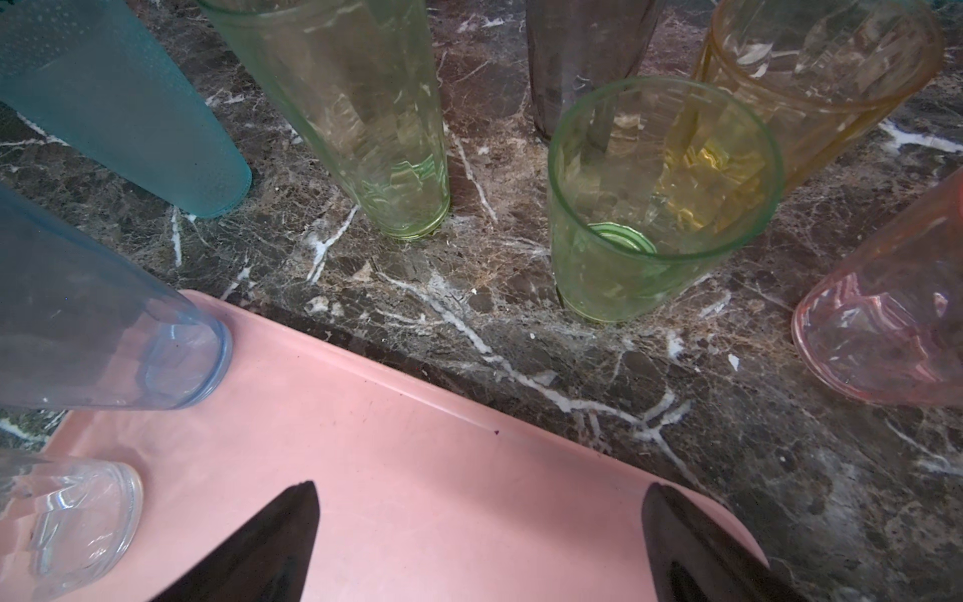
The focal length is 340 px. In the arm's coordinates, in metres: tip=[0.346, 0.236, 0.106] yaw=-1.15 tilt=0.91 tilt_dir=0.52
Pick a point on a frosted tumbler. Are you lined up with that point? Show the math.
Frosted tumbler: at (92, 78)
Where the gripper would land, going straight down: (497, 491)
Offset right in the picture: about -0.192 m
Offset up in the picture: about 0.181 m
Picture right, in the arm's axes = (cos(yaw), sin(yaw)) = (cos(-1.15), sin(-1.15)) = (0.408, -0.913)
Picture up, in the arm's axes = (-sin(yaw), cos(yaw)) = (0.913, 0.408)
Move = offset right * picture right + offset up * picture up = -0.192 * (0.408, -0.913) + 0.181 * (0.913, 0.408) = (0.087, 0.249) m
Target = tip + move = (0.346, 0.236) + (0.087, 0.249) = (0.433, 0.485) m
Length of the move = sqrt(0.087^2 + 0.249^2) = 0.264 m
Lined up (within 0.02 m)? 0.264 >= 0.02, so no
